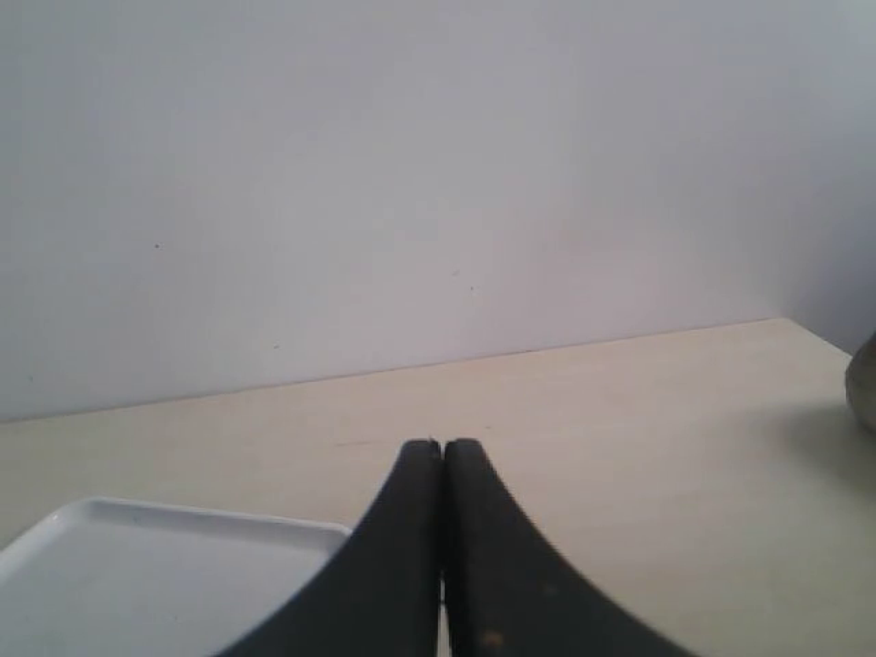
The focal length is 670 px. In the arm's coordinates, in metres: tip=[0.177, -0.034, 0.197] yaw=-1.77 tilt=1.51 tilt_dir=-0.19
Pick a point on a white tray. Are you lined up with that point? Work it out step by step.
White tray: pixel (111, 575)
Going straight down, the gripper lands: below the picture
Offset right in the picture ~ -0.239 m
Offset up in the picture ~ 0.244 m
Picture right, in the arm's axes = (cos(yaw), sin(yaw)) = (cos(-1.77), sin(-1.77)) = (-0.198, -0.980)
Picture up, in the arm's axes = (-sin(yaw), cos(yaw)) = (0.980, -0.198)
Move = offset right * picture right + offset up * picture up = -0.239 * (-0.198, -0.980) + 0.244 * (0.980, -0.198) = (0.286, 0.186) m
Target = tip + move = (0.177, -0.034) + (0.286, 0.186) = (0.463, 0.152) m
Length of the move = sqrt(0.286**2 + 0.186**2) = 0.341 m
Lined up (within 0.02 m)? 0.341 >= 0.02, so no
